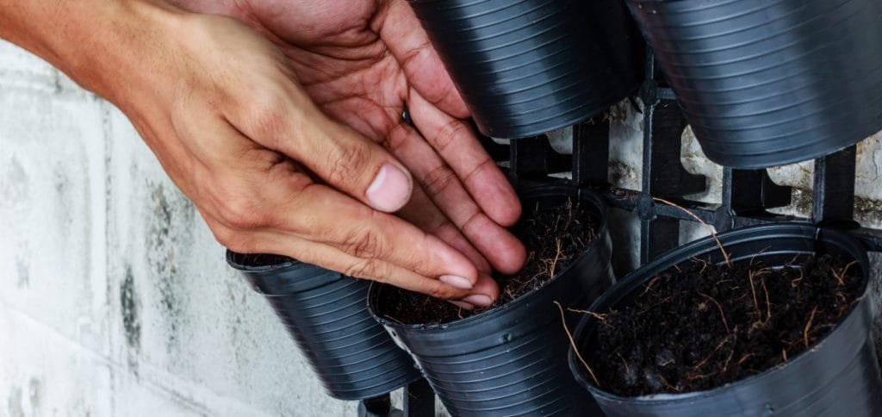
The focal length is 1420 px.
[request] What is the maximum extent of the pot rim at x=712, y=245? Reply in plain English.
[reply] It measures roughly 0.11 m.
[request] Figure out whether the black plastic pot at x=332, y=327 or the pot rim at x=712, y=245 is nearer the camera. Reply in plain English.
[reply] Should be the pot rim.
